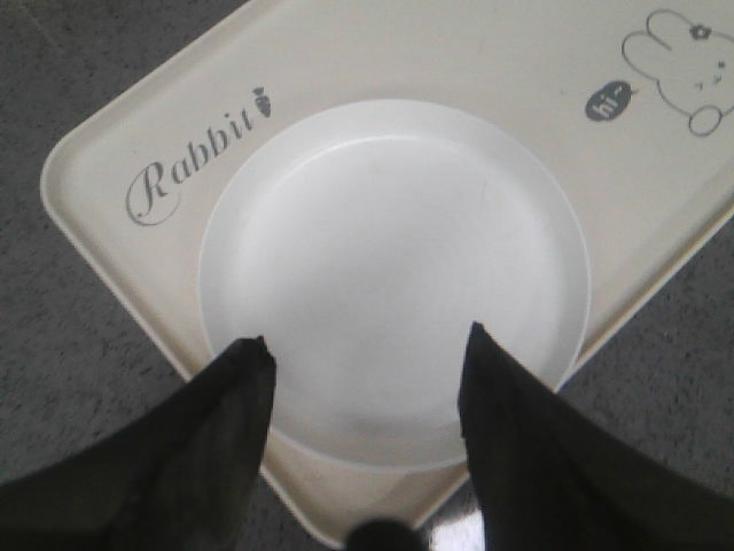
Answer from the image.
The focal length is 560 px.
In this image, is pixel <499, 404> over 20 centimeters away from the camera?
no
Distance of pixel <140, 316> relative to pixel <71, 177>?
9.3 centimeters
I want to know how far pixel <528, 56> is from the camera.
31.9 centimeters
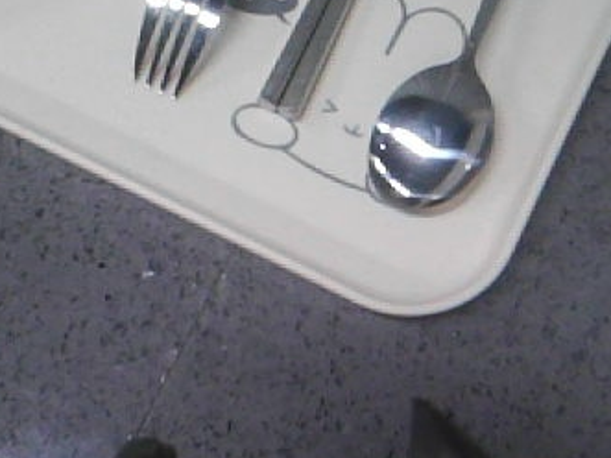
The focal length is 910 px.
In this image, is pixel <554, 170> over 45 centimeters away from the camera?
no
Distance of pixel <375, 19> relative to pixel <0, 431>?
17.7 centimeters
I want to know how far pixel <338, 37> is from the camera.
30.4 centimeters
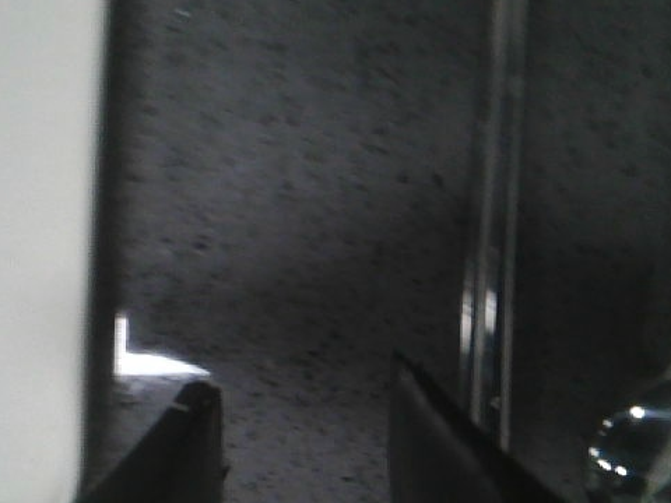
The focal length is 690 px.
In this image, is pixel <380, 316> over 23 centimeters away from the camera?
no
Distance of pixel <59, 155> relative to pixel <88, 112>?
1.4 centimeters
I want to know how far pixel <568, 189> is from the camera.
18.4 centimeters
